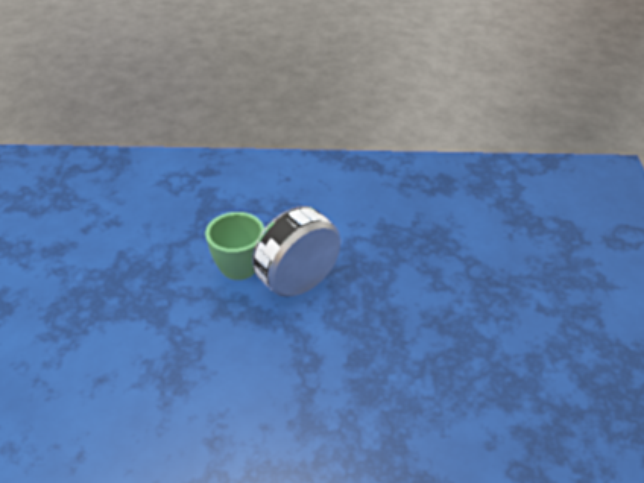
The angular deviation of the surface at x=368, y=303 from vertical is 90°.
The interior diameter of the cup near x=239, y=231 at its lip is 5.0 cm.
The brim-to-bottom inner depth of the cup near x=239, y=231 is 4.6 cm.
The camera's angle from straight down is 47°.
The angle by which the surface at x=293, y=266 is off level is 90°.
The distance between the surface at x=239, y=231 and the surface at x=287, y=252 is 10.1 cm.
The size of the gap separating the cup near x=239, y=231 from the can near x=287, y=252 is 1.0 cm.
